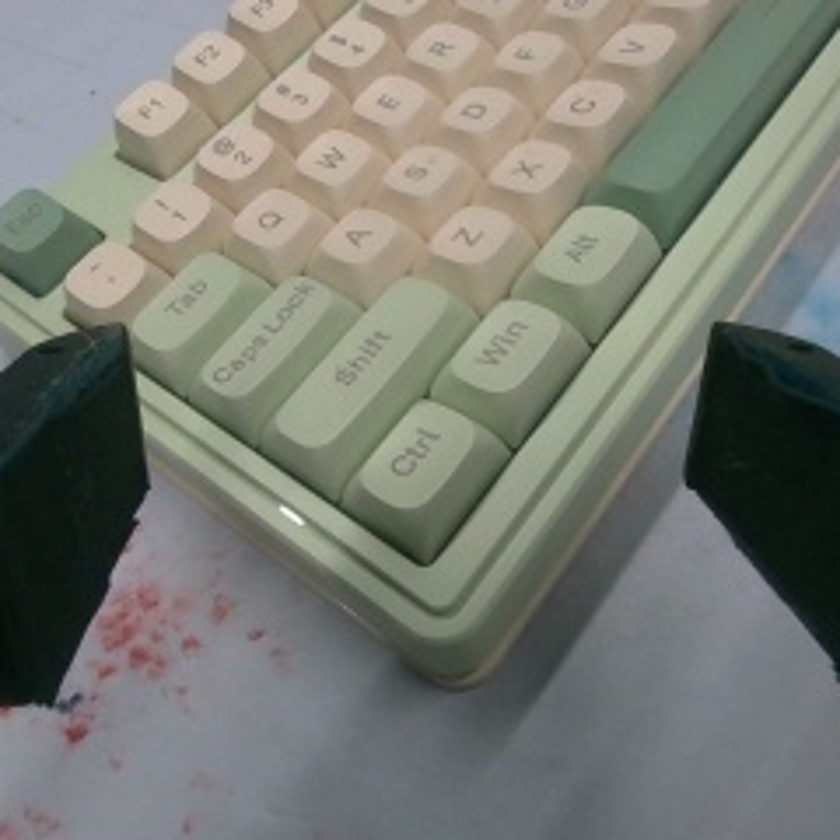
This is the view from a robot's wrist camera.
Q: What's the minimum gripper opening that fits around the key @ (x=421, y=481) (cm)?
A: 2.2 cm
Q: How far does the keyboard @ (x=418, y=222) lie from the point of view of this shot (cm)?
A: 14.3 cm
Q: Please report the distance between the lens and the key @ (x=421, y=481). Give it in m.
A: 0.113 m
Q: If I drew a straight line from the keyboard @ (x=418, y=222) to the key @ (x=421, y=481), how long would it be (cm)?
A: 5.5 cm
